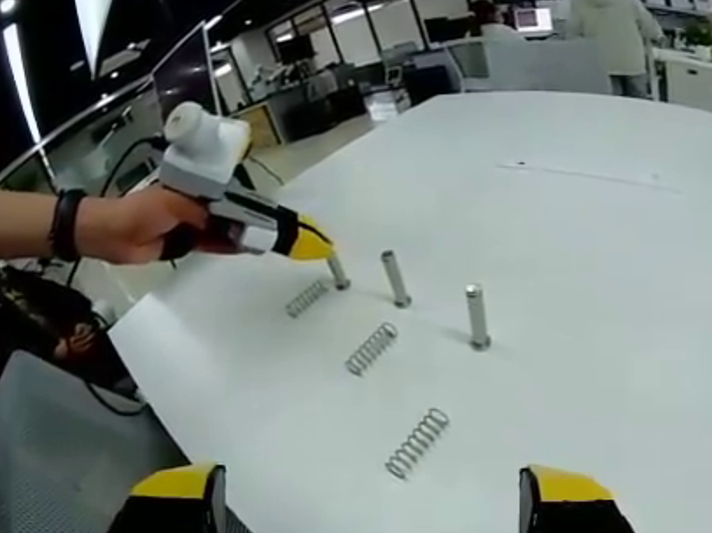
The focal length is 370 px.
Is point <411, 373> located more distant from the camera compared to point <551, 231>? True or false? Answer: False
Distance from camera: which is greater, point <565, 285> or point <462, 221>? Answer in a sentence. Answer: Point <462, 221>, it's more distant.
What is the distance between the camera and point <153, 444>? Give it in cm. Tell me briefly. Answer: 30.9 cm, roughly.
